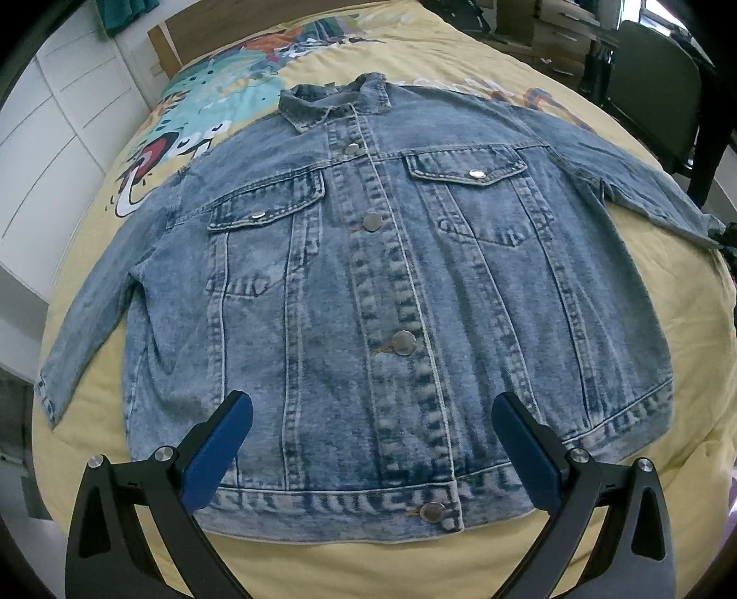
[request] Estimate the distance between the camera and the jacket buttons at x=404, y=343.
[reply] 187 mm
[request] Which is closest to the camera between the surface at x=207, y=408 and the bedspread at x=194, y=125?
[reply] the surface at x=207, y=408
[request] What's the camera depth reading for the surface at x=268, y=175?
[reply] 283 mm
[request] Work out how much farther the surface at x=262, y=316 lies from the camera than the surface at x=583, y=402 does.
[reply] 63 mm
[request] How distant is the surface at x=207, y=408 from the bedspread at x=194, y=125?
[reply] 635 mm
